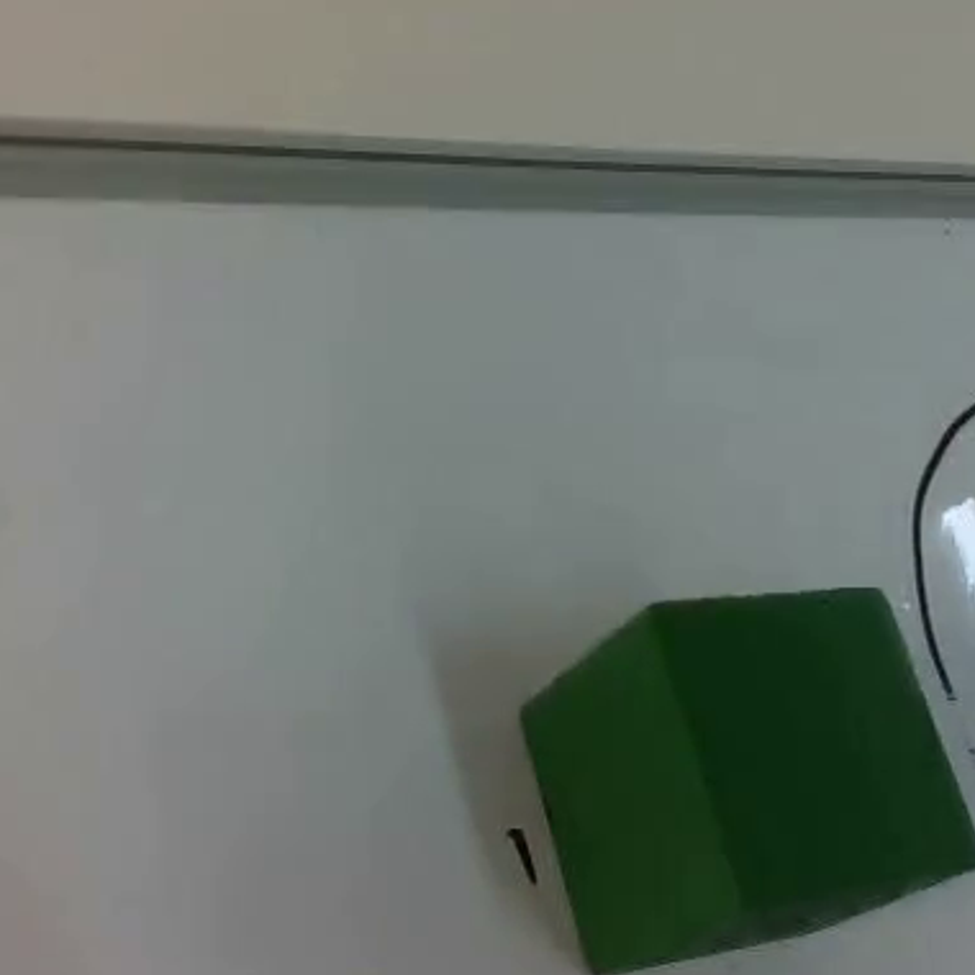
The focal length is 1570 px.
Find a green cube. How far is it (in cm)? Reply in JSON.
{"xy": [750, 776], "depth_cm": 23.5}
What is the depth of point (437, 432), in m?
0.305
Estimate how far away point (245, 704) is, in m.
0.264
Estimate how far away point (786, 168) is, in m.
0.386
